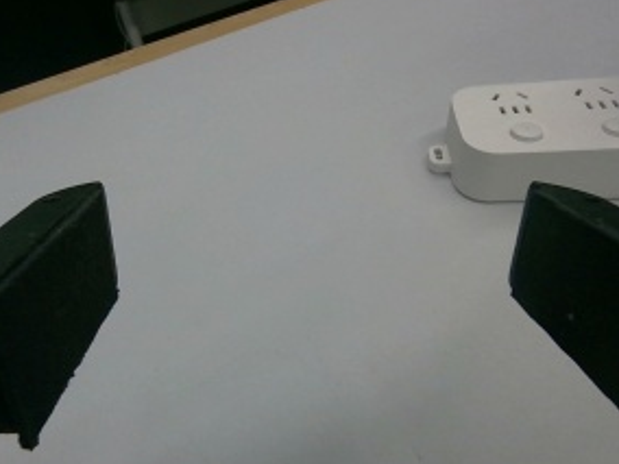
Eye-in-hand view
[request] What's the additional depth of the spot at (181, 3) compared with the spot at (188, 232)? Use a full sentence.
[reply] Subtracting the depth of the spot at (188, 232) from that of the spot at (181, 3) gives 1.298 meters.
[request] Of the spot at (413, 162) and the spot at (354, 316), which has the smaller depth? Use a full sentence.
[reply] When the spot at (413, 162) and the spot at (354, 316) are compared by distance to the camera, the closer is the spot at (354, 316).
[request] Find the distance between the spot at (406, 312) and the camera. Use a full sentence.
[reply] The camera depth at the spot at (406, 312) is 0.211 meters.
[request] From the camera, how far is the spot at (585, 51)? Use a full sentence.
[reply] The camera sees the spot at (585, 51) at a depth of 0.372 meters.
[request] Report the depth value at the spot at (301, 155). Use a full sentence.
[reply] The estimated depth of the spot at (301, 155) from the camera is 0.308 meters.
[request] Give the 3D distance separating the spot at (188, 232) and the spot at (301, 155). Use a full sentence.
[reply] The direct distance between the spot at (188, 232) and the spot at (301, 155) works out to 0.091 meters.
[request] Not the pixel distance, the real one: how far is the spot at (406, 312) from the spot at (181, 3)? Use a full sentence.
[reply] The actual distance between the spot at (406, 312) and the spot at (181, 3) is close to 1.646 meters.
